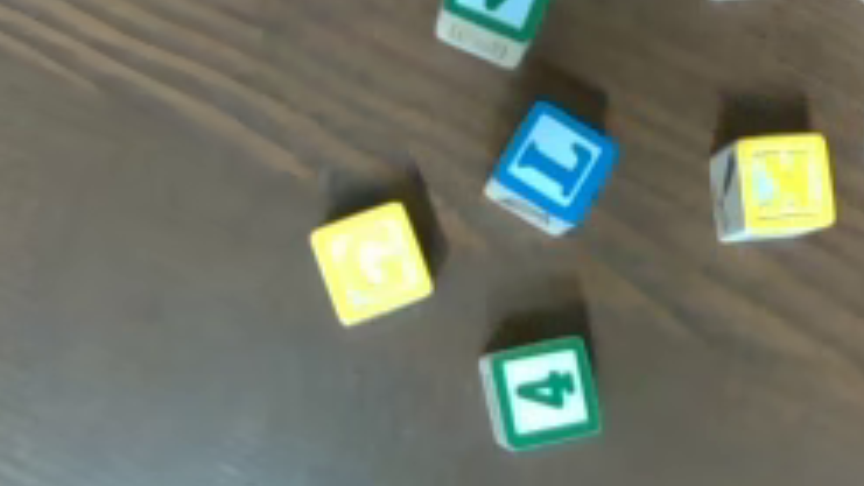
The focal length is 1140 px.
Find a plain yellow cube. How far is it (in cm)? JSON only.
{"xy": [774, 190], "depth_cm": 36.4}
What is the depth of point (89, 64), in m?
0.372
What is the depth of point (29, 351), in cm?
36.3
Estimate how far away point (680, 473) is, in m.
0.384
